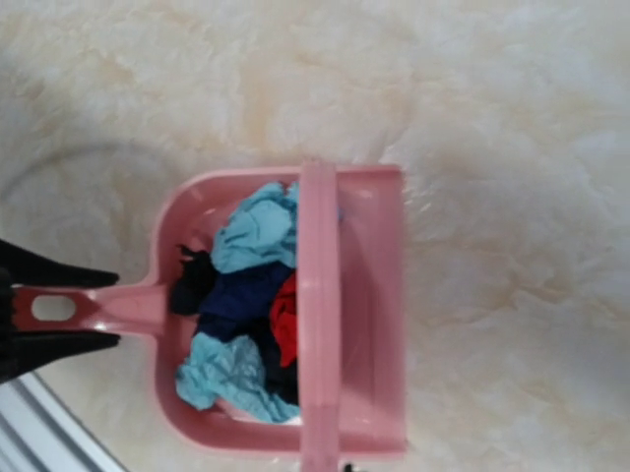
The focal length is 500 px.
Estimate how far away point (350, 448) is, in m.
0.235
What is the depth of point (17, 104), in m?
0.326
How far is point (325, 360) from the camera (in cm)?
14.8
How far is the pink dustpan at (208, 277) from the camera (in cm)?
24.7
